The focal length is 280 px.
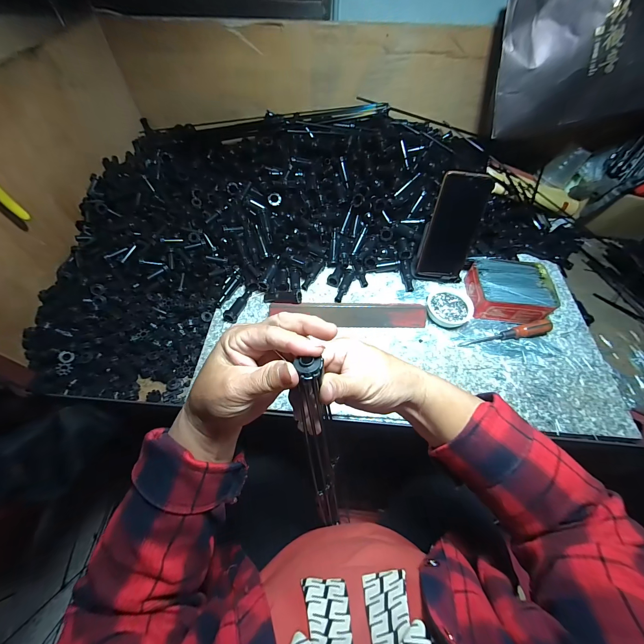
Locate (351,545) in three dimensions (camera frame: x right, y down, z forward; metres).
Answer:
(0.038, 0.286, 0.364)

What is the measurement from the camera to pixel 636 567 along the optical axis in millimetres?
211

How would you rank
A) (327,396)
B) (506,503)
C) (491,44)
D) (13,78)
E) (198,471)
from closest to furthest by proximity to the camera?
1. (327,396)
2. (198,471)
3. (506,503)
4. (13,78)
5. (491,44)

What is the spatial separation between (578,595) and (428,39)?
775 millimetres

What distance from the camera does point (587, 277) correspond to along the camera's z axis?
590mm

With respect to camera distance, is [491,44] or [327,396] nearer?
[327,396]

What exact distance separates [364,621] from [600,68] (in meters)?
0.79

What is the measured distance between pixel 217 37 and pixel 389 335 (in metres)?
0.64

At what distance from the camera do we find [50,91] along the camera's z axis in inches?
17.35

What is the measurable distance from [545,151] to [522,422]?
2.081 ft

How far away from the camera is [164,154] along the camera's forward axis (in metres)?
0.59

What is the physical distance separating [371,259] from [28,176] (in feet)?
1.79

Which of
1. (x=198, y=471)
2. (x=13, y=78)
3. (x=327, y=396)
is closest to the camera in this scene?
(x=327, y=396)

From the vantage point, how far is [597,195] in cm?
56.4

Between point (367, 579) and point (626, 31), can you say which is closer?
point (367, 579)

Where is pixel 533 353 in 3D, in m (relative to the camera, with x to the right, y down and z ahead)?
(0.341, 0.051, 0.459)

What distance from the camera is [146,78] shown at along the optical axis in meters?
0.60

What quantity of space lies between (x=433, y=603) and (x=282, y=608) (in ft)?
0.40

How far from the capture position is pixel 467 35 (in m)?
0.51

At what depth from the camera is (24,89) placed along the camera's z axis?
408 mm

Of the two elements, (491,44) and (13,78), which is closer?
(13,78)

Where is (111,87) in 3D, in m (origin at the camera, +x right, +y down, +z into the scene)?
(-0.424, -0.474, 0.575)

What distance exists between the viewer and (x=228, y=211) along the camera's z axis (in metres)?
0.54
